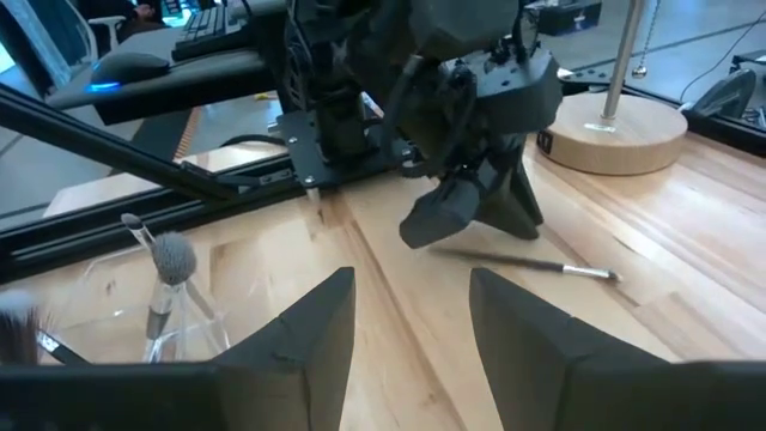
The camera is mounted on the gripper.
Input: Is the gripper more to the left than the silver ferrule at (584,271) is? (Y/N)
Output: Y
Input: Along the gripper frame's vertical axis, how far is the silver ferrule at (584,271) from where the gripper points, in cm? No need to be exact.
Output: down: 8 cm
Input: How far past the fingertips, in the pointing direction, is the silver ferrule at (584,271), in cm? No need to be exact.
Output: approx. 16 cm
